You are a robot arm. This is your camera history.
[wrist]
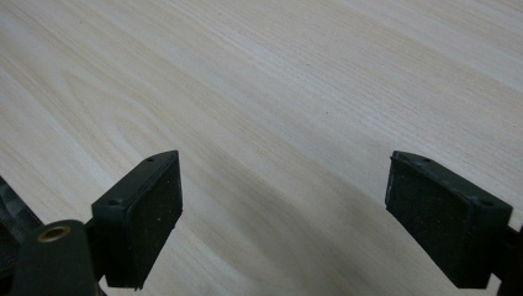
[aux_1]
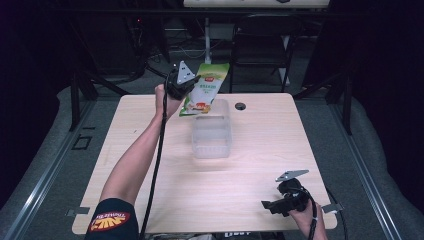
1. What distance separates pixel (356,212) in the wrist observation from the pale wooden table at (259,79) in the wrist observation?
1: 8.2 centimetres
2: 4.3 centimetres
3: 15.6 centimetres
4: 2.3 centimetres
1: 8.2 centimetres
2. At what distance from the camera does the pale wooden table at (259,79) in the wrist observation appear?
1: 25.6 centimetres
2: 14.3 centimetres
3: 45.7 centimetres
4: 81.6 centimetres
2: 14.3 centimetres
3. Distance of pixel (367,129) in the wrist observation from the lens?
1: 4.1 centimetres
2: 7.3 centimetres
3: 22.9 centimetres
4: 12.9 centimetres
4: 12.9 centimetres
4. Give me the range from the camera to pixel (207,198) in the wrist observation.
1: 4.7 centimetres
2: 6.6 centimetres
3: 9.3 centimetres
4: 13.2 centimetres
4: 13.2 centimetres
